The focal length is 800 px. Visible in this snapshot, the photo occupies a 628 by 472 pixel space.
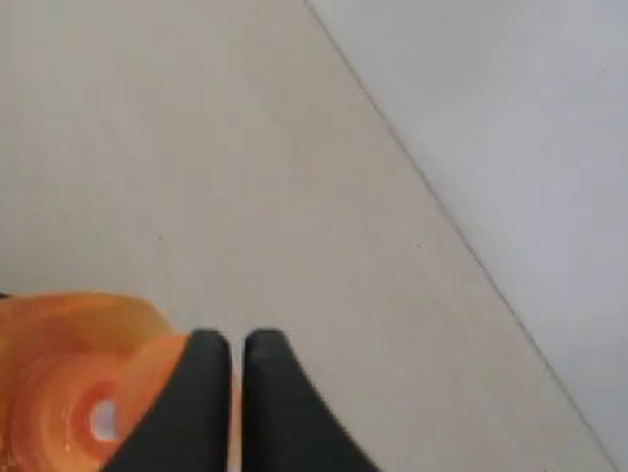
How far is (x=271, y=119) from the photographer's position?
0.64 metres

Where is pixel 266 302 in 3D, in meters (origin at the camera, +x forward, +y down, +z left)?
(0.538, 0.044, 0.032)

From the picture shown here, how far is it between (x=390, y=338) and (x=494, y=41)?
0.22 metres

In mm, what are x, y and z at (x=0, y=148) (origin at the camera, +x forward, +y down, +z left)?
(527, -59, 212)

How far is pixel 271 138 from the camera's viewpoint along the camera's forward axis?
0.62 metres

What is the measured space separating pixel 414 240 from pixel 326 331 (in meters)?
0.12

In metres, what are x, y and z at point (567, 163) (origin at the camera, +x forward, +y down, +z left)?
(0.549, -0.050, -0.168)

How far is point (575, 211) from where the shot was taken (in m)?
0.56

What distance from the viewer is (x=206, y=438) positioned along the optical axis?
8.6 cm

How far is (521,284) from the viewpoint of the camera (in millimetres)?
610

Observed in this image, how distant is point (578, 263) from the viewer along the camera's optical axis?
0.57 m

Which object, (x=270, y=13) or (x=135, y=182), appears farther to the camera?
(x=270, y=13)

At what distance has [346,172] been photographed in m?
0.63

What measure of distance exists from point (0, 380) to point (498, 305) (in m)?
0.42

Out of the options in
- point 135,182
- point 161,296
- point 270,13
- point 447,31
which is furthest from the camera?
point 270,13

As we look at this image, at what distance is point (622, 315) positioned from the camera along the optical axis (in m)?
0.56

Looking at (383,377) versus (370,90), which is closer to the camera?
(383,377)

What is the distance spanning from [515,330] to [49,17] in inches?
16.87

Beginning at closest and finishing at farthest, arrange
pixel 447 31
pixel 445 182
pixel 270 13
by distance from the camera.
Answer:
1. pixel 447 31
2. pixel 445 182
3. pixel 270 13

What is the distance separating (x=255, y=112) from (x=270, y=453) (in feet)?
1.84

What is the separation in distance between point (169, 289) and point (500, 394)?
0.24 m

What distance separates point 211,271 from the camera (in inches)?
21.09

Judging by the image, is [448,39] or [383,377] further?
[448,39]
